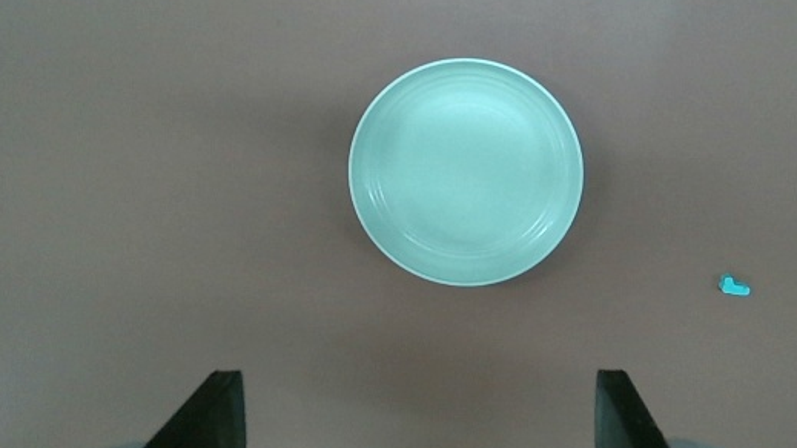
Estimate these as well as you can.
Q: Compute the lateral displacement of the green plate at 466,166 from the center of the fingertips. In m, please.
A: Maybe 0.016 metres to the right.
Q: Would the green plate at 466,166 remain out ahead of the end effector after it moves 0.9 metres forward? Answer yes or no.
A: No
